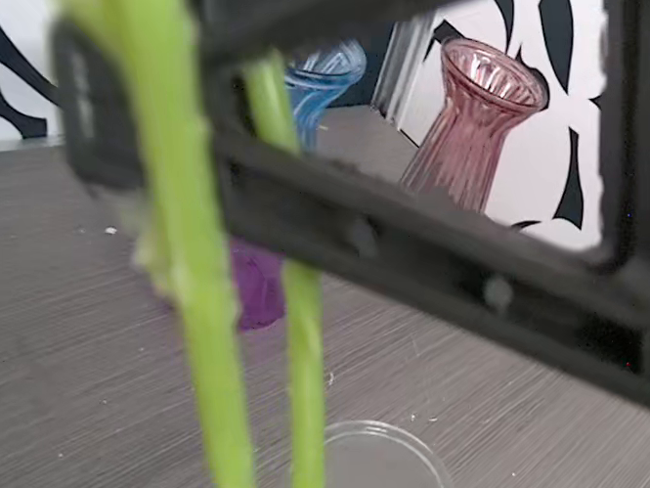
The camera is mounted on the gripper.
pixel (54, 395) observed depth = 49.3 centimeters
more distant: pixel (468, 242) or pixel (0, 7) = Pixel (0, 7)
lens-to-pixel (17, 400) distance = 48.7 centimeters
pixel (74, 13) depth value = 7.1 centimeters
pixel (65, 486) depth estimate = 44.8 centimeters
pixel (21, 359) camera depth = 51.1 centimeters
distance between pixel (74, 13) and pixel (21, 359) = 48.0 centimeters
